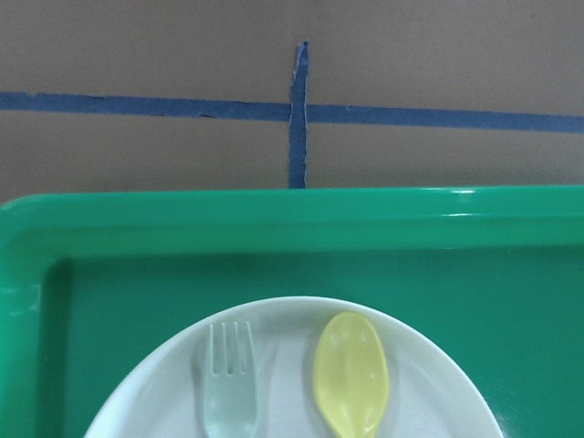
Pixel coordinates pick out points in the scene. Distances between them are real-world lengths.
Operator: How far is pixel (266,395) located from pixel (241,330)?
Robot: Somewhere around 3.1 centimetres.
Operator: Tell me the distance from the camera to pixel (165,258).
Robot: Approximately 19.5 centimetres.
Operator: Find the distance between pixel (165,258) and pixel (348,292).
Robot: Somewhere around 8.7 centimetres.
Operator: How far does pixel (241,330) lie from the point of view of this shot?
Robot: Estimated at 18.1 centimetres.
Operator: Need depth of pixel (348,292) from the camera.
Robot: 20.3 centimetres, roughly.
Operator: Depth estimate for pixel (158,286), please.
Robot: It's 19.4 centimetres away.
